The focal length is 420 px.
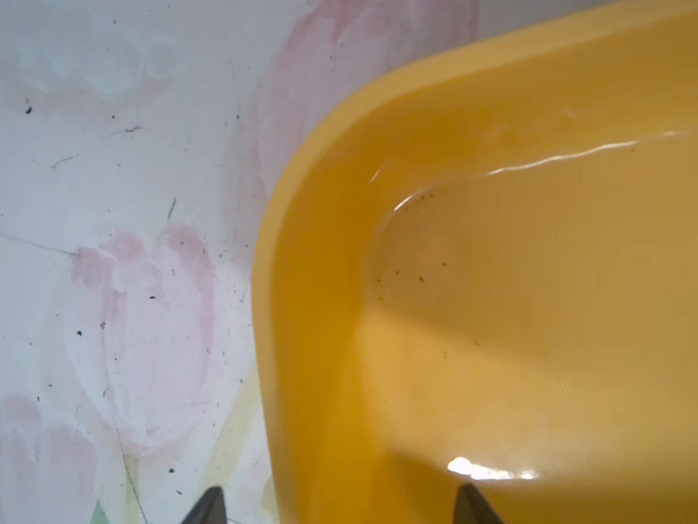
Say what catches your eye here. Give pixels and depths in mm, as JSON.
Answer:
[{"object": "mat", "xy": [72, 231], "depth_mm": 198}, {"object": "storage box", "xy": [596, 295], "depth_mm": 142}]

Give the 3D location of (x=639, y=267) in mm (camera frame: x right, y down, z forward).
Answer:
(94, 2, 139)

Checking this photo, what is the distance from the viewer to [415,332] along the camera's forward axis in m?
0.158

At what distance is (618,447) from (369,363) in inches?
3.44

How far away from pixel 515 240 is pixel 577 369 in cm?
4.6

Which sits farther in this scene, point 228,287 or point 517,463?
point 228,287

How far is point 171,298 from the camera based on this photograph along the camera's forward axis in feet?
0.609

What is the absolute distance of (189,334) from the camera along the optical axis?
0.605 feet

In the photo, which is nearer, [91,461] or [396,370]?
[396,370]

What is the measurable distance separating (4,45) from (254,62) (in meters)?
0.135

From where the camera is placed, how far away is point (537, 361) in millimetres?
148

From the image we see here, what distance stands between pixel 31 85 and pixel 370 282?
185mm

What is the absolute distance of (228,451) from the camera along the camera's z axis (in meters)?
0.182

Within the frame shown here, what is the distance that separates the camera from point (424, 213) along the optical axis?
0.155m

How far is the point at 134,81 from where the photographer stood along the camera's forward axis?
0.185 meters

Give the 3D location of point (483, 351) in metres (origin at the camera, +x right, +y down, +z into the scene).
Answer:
(0.048, 0.030, 0.152)

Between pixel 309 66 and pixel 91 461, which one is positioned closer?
pixel 309 66

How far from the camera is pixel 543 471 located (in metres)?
0.149
